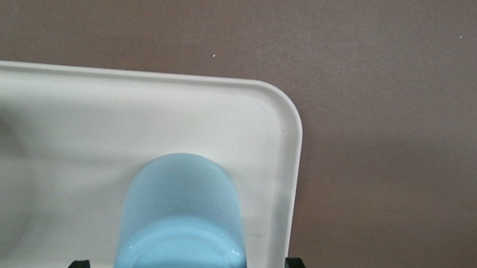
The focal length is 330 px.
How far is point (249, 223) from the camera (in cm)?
21.7
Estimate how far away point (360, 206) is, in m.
0.23
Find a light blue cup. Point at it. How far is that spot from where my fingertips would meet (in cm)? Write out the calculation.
Where the fingertips would meet: pixel (189, 265), depth: about 16.4 cm
Light blue cup: pixel (180, 252), depth: about 12.5 cm
Forward = object depth - fingertip depth = 12.5 - 16.4 = -3.9 cm
Right of the fingertips: about -0.1 cm
Down from the fingertips: about -2.0 cm
Distance = sqrt(forward^2 + right^2 + down^2) = sqrt((-3.9)^2 + (-0.1)^2 + (-2.0)^2) = 4.4 cm
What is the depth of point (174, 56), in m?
0.20
